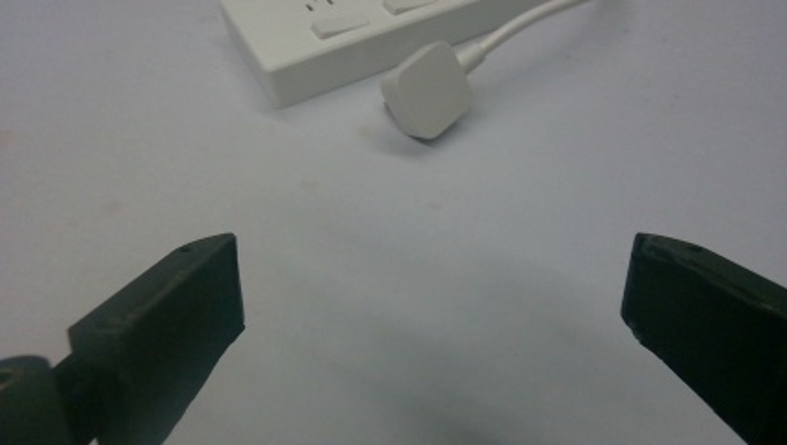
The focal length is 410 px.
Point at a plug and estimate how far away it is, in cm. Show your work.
Location: (427, 93)
Opposite edges: (394, 115), (465, 68)
Apparent span = sqrt((465 - 394)^2 + (115 - 68)^2) = 85 px
Physical span: about 4.1 cm
Distance from the camera = focal length * physical span / apparent span = 410 * 4.1 / 85 = 19.8 cm
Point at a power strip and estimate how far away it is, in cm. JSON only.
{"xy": [316, 43], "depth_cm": 20.9}
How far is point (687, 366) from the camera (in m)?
0.076
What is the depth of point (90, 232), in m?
0.174
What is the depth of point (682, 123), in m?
0.207
